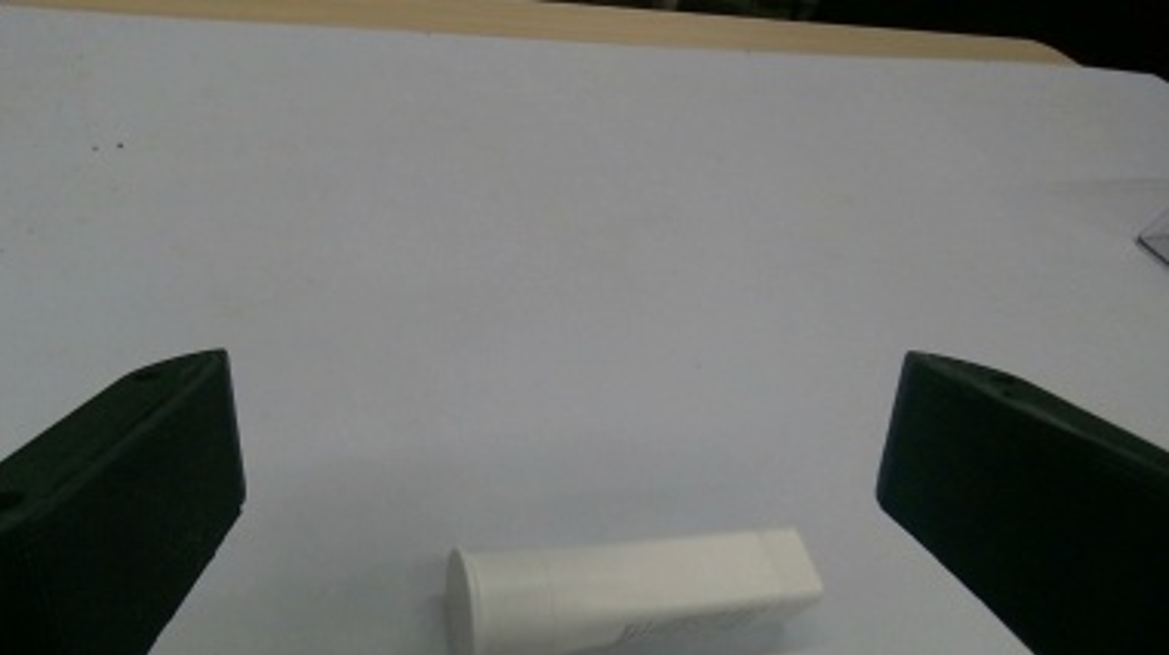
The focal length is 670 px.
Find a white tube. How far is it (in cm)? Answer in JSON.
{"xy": [546, 604], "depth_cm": 14.4}
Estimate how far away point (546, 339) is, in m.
0.227
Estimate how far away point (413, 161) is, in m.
0.276
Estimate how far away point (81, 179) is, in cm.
23.2
